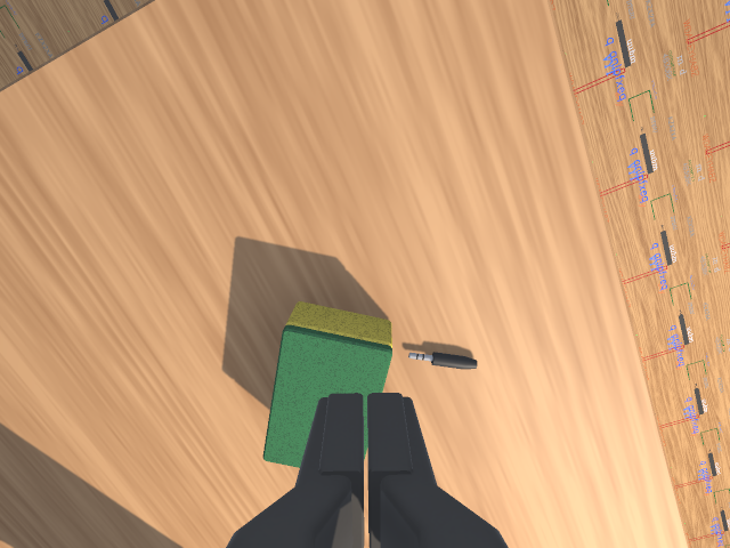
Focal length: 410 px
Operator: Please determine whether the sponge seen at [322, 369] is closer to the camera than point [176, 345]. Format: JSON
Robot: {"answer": true}
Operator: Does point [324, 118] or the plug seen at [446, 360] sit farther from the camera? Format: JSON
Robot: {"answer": "plug seen at [446, 360]"}
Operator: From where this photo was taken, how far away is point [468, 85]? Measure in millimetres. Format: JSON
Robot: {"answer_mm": 191}
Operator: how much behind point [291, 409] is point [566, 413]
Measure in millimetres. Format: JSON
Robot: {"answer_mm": 35}
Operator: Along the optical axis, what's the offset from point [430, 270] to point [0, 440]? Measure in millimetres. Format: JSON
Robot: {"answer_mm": 56}
